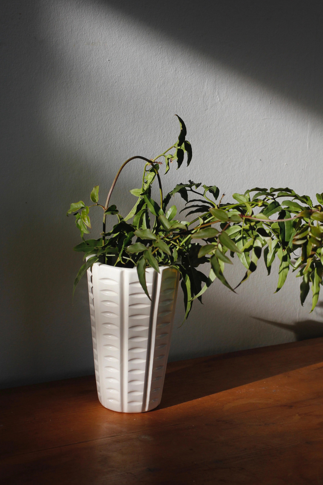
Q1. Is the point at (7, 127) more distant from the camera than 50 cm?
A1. Yes.

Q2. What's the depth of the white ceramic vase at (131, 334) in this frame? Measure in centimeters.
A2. 80.4

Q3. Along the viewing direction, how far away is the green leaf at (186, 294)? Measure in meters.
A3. 0.805

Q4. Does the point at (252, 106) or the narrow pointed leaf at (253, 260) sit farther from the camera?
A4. point at (252, 106)

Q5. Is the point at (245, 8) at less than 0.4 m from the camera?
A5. No.

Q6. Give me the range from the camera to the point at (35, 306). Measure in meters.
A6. 0.934

